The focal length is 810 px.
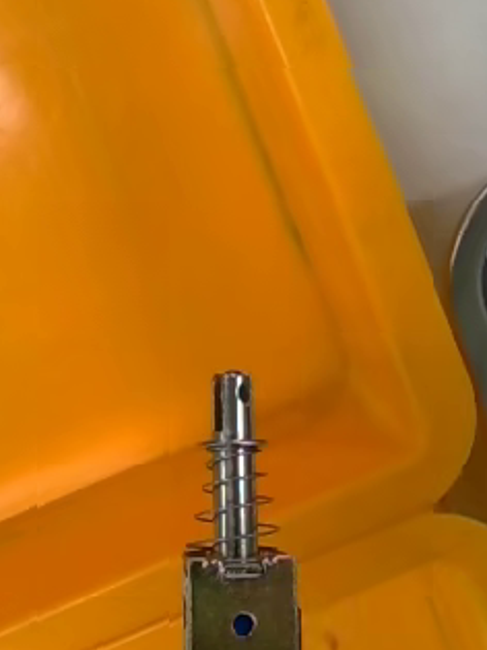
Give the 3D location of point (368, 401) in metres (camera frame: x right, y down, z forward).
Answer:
(0.038, 0.023, 0.247)

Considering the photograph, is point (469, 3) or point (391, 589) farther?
point (391, 589)

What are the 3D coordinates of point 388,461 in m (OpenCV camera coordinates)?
(0.039, 0.036, 0.216)

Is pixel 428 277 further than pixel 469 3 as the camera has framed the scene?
No

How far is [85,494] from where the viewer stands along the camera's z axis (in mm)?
272

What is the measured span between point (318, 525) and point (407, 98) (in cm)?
13.8

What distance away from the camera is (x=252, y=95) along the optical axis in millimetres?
248

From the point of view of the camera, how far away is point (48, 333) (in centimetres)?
26.4

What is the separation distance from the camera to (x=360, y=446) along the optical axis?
231 millimetres

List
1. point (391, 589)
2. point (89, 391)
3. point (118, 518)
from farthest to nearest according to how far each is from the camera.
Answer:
point (391, 589), point (89, 391), point (118, 518)

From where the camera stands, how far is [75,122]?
25.2cm

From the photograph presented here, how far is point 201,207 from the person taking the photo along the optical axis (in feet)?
0.85

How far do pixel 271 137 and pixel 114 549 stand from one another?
12.9cm

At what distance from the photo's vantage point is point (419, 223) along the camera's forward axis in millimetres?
269

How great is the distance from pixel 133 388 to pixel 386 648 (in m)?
0.14

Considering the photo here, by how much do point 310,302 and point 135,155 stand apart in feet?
0.24

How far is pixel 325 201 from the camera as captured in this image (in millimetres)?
204

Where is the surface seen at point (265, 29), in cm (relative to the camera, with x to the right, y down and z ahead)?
(0.5, -7.0, 19.0)

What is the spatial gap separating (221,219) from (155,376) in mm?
56

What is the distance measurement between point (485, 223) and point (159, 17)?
4.63 inches

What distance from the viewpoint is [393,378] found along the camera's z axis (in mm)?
213

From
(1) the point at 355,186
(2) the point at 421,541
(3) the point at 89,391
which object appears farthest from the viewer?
(3) the point at 89,391
